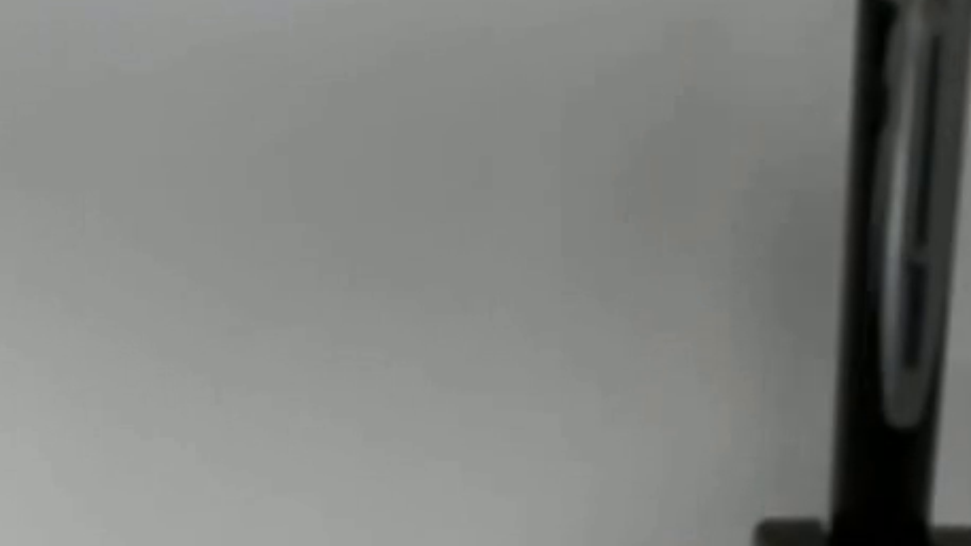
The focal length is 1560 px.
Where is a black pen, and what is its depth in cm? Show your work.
Location: (910, 75)
Endpoints: (851, 148), (961, 155)
Span in pixels = √((961 - 851)² + (155 - 148)²) = 110 px
True span ≈ 1.0 cm
Depth = focal length × true span / span in pixels = 1560 × 1.0 / 110 = 14.2 cm
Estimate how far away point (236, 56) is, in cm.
18.2
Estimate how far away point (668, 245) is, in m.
0.188
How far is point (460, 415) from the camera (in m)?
0.197
